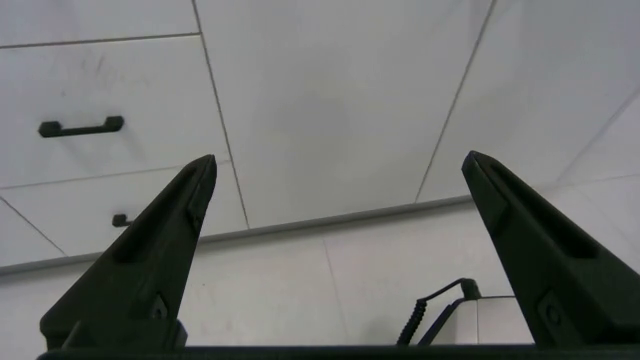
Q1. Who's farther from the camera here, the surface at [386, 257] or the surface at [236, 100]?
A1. the surface at [386, 257]

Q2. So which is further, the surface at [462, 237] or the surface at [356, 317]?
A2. Probably the surface at [462, 237].

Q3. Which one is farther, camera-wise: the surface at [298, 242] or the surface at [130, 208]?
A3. The surface at [298, 242] is farther.

